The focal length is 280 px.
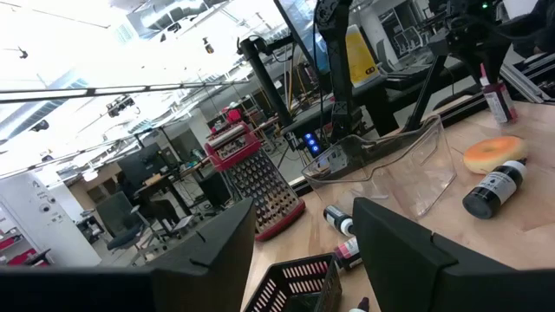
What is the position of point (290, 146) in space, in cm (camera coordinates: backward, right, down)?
(-129.3, 5.1, -5.6)

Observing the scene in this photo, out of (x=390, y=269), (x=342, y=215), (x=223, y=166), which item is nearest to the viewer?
(x=390, y=269)

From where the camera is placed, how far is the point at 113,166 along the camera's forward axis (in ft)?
15.175

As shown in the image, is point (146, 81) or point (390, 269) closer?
point (390, 269)

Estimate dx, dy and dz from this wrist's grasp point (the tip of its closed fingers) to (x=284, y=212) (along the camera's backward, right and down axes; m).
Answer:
(-0.542, 0.000, 0.107)

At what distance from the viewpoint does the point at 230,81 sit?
4998 mm

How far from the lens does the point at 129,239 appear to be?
3341 millimetres

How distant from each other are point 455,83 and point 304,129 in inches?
23.04

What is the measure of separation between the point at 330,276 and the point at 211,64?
4.928 metres

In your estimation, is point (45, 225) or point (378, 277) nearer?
point (378, 277)

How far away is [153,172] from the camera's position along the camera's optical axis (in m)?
4.310

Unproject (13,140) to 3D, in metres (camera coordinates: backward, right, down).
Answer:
(-4.158, -3.984, -0.262)

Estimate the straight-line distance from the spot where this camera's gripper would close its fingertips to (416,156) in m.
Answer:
0.381

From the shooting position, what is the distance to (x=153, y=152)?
14.293 feet

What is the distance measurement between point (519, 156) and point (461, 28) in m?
0.237

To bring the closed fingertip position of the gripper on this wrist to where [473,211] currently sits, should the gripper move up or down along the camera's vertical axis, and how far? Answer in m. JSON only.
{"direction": "down", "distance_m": 0.049}

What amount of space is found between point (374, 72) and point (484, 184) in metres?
0.909

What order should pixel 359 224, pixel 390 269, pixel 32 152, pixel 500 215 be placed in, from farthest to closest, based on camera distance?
pixel 32 152, pixel 500 215, pixel 359 224, pixel 390 269

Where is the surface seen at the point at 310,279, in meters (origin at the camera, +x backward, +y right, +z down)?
(-0.389, 0.042, 0.168)

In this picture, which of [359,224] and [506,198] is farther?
[506,198]

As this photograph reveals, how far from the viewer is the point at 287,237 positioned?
60.1 cm

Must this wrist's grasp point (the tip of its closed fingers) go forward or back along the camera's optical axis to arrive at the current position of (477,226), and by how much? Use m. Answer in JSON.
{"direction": "forward", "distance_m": 0.238}

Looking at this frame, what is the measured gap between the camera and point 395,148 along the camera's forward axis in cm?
52.6

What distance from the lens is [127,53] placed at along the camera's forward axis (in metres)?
4.282

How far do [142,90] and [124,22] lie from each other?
1.080 metres

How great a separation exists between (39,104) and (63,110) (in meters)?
0.483

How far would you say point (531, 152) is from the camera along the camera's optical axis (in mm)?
427
